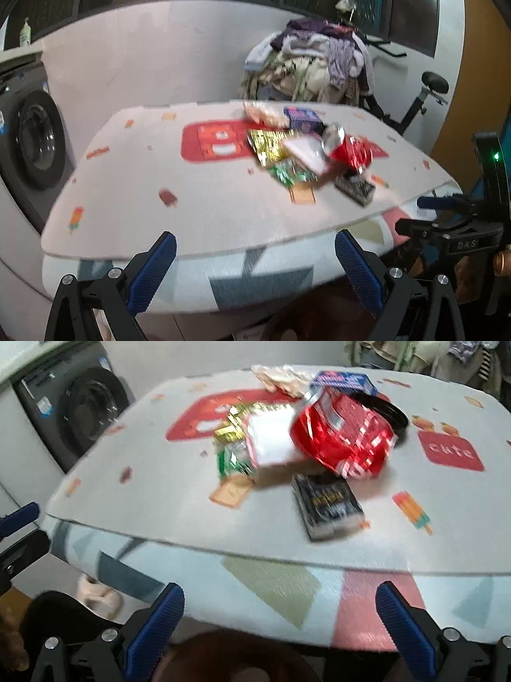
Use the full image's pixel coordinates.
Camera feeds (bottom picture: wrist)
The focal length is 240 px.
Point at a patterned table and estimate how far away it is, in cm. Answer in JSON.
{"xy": [241, 522], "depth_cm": 22.6}
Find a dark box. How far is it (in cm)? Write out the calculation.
Pixel: (327, 507)
Edges: (299, 511), (353, 494)
Apparent size = sqrt((353 - 299)^2 + (511 - 494)^2) = 57 px
Real size: about 5.0 cm
Depth = focal length * real size / apparent size = 240 * 5.0 / 57 = 21.1 cm
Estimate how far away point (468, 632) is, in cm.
13.4
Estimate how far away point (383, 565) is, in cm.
18.0
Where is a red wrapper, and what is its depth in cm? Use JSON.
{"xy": [342, 436], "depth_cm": 21.7}
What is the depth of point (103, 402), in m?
0.891
